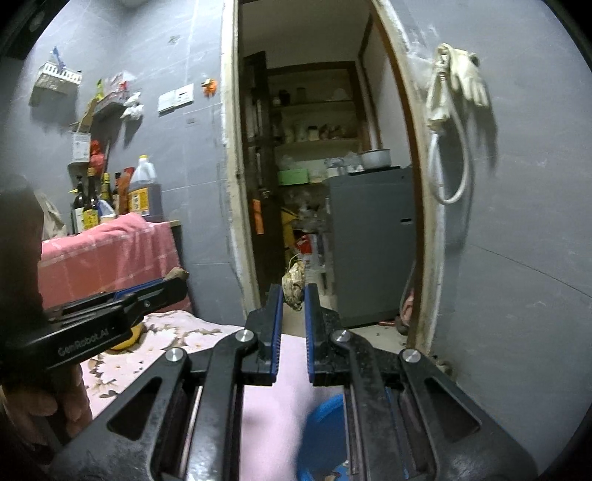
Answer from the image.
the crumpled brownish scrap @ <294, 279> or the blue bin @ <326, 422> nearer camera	crumpled brownish scrap
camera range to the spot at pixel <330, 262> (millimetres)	1424
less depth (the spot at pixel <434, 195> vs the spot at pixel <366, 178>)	spot at pixel <434, 195>
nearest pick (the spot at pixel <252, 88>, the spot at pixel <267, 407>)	spot at pixel <267, 407>
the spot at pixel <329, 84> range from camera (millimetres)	1804
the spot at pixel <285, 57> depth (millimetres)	1653
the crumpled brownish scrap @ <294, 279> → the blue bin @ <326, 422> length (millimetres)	352
